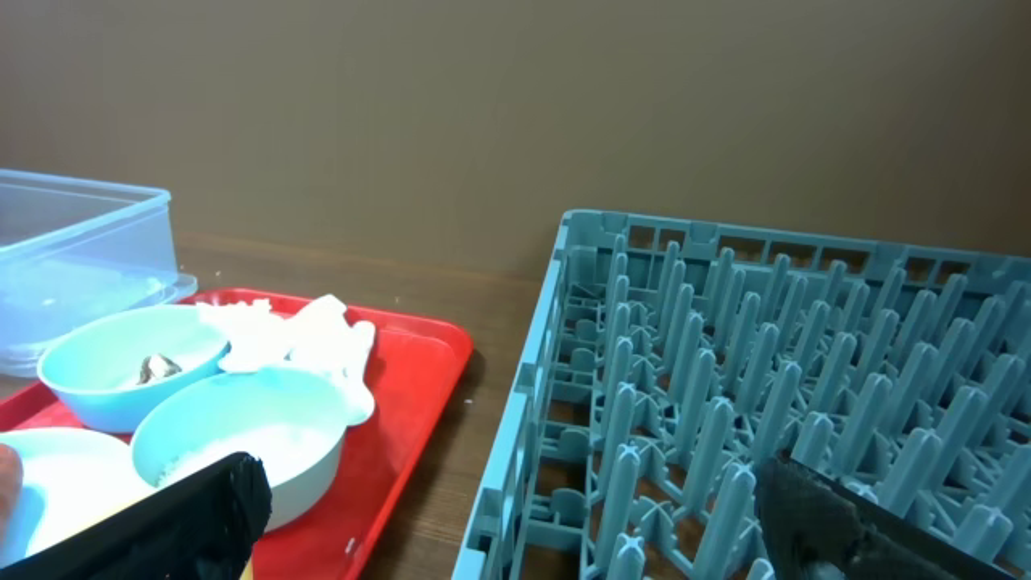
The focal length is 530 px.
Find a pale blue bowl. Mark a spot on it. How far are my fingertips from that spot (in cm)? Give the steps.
Where the fingertips would meet: pixel (509, 480), depth ≈ 9.5 cm
Pale blue bowl: pixel (91, 363), depth ≈ 38.6 cm
Forward = object depth − fingertip depth = 38.6 − 9.5 = 29.1 cm
Right of the fingertips ≈ -31.2 cm
Down from the fingertips ≈ 2.1 cm
Straight-line distance = √(forward² + right² + down²) = √(29.1² + (-31.2)² + 2.1²) = 42.7 cm
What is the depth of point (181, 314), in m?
0.420
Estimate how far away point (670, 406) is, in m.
0.407
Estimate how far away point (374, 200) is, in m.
0.643
